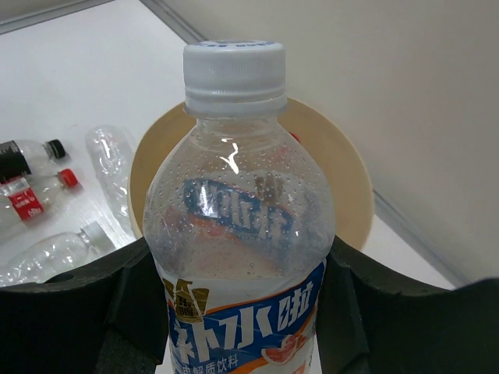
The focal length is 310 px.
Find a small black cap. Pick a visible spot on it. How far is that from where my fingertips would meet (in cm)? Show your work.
Where the fingertips would meet: at (244, 224), depth ≈ 14.9 cm
Small black cap: at (56, 146), depth ≈ 51.2 cm
Forward = object depth − fingertip depth = 51.2 − 14.9 = 36.3 cm
Right of the fingertips ≈ -33.2 cm
Down from the fingertips ≈ -8.5 cm
Distance = √(forward² + right² + down²) = √(36.3² + (-33.2)² + (-8.5)²) = 49.9 cm
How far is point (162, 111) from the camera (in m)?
0.615
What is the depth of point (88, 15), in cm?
72.2
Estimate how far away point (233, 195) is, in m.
0.079
